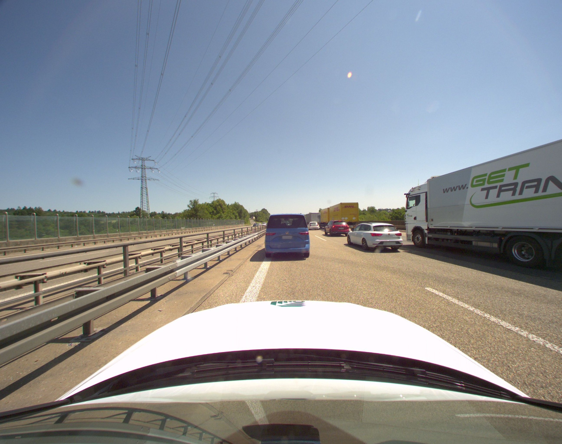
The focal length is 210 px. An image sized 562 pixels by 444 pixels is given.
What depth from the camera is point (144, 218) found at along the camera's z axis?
36351mm

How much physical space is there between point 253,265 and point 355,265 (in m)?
3.47

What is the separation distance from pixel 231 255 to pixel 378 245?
695 centimetres

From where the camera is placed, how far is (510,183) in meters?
6.94

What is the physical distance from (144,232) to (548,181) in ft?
141

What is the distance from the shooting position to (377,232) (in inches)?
405

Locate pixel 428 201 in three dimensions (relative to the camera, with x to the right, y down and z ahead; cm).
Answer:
(745, -96, 1095)

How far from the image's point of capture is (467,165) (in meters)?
8.58

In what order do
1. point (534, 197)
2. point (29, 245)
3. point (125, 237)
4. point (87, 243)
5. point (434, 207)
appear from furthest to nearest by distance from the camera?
1. point (125, 237)
2. point (87, 243)
3. point (29, 245)
4. point (434, 207)
5. point (534, 197)

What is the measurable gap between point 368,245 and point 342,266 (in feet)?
14.0

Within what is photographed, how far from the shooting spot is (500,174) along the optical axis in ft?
23.9

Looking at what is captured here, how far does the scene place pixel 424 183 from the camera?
1165 cm

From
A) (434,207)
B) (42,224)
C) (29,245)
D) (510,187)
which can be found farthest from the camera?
(42,224)

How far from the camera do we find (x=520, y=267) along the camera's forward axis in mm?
6441

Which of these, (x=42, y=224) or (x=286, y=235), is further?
(x=42, y=224)

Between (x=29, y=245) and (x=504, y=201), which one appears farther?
(x=29, y=245)

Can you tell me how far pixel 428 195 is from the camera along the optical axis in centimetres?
1074

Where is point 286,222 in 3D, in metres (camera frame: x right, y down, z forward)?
(0.05, 0.06, 8.44)

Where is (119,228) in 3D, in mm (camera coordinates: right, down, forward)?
(-23875, 1046, 30414)

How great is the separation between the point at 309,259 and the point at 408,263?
3481 mm

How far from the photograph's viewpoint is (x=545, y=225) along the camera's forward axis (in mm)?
6010

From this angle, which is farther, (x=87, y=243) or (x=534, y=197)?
(x=87, y=243)

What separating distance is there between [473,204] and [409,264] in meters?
4.03
